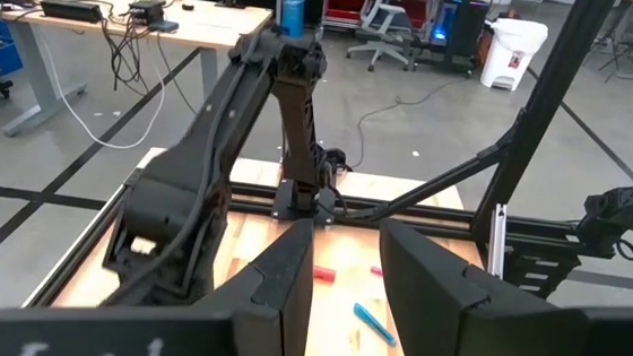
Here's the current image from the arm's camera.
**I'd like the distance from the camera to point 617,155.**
9.3 ft

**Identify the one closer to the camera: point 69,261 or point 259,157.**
point 69,261

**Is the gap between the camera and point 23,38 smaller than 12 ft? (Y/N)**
Y

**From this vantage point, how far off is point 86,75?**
10.2 ft

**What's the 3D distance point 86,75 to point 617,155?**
14.4 ft

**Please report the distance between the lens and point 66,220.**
6.0 ft

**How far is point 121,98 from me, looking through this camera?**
9.3 ft

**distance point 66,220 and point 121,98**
4.3 ft

